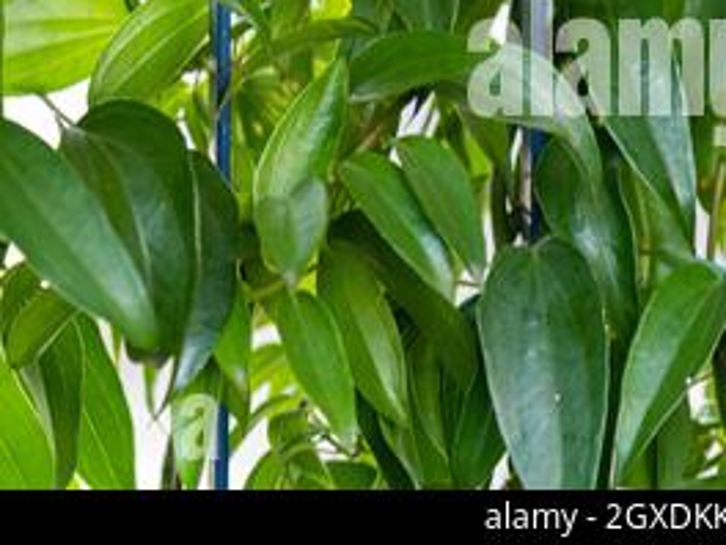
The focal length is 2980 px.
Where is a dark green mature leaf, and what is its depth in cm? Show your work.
Location: (548, 364)
Endpoints: (534, 249), (562, 488)
Size in the image = sqrt((562 - 534)^2 + (488 - 249)^2) = 241 px
Actual size ≈ 10.4 cm
Depth = focal length * actual size / size in the image = 2980 * 10.4 / 241 = 128.6 cm
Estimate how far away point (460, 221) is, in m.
1.277
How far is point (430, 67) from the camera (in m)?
1.279
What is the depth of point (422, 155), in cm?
129.7
